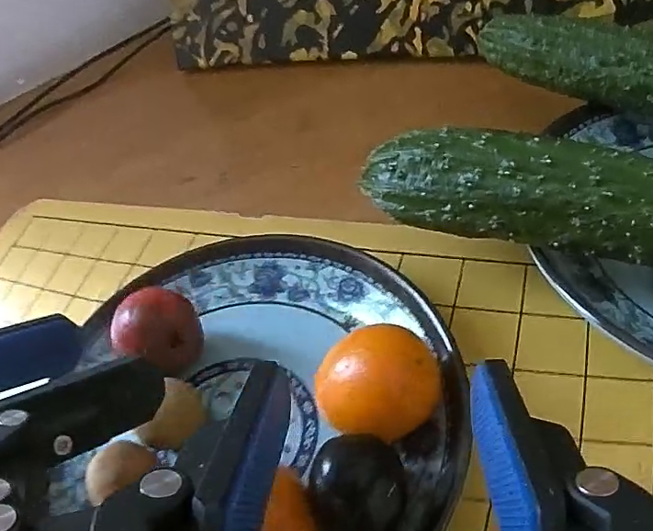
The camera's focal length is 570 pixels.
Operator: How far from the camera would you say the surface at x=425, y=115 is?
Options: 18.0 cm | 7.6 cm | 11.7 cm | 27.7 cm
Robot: 27.7 cm
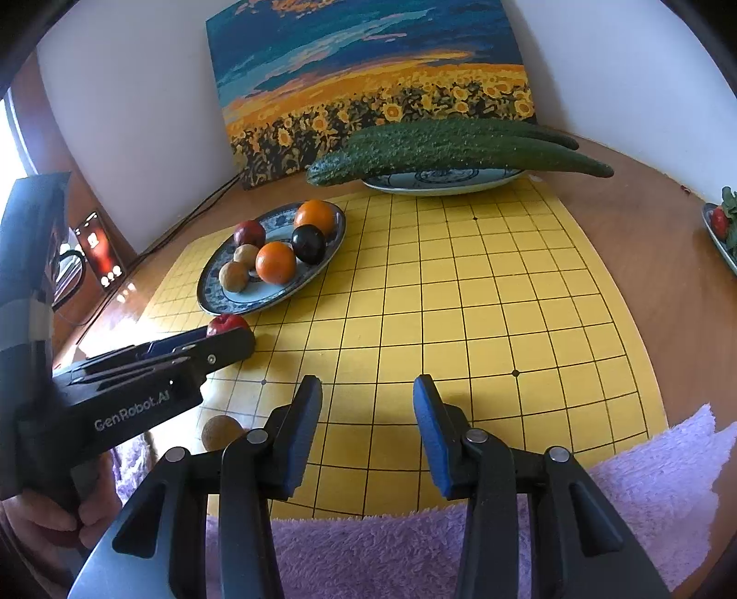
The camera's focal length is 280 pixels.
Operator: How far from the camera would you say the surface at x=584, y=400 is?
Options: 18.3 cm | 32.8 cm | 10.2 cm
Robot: 10.2 cm
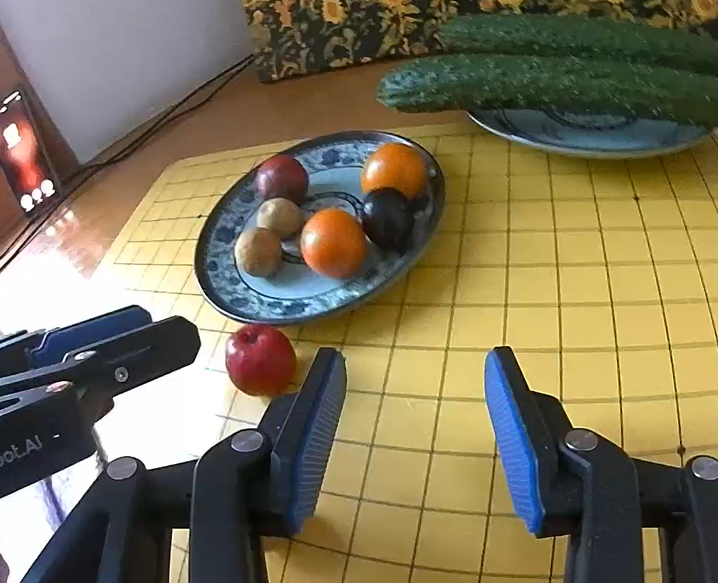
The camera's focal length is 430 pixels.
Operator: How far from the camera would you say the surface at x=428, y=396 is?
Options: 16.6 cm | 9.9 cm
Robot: 16.6 cm
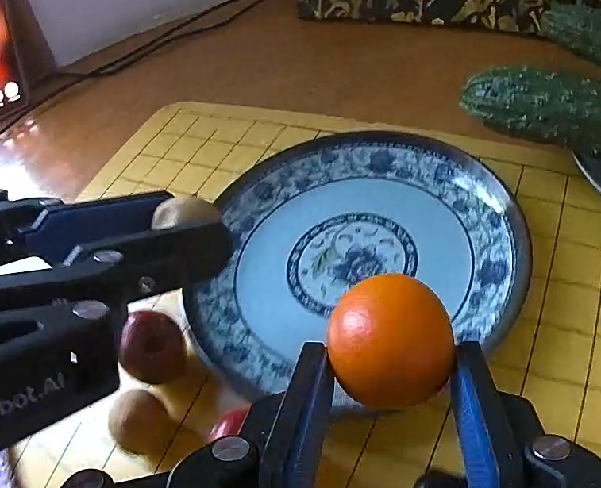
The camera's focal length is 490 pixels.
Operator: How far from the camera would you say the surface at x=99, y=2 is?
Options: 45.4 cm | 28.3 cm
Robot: 45.4 cm
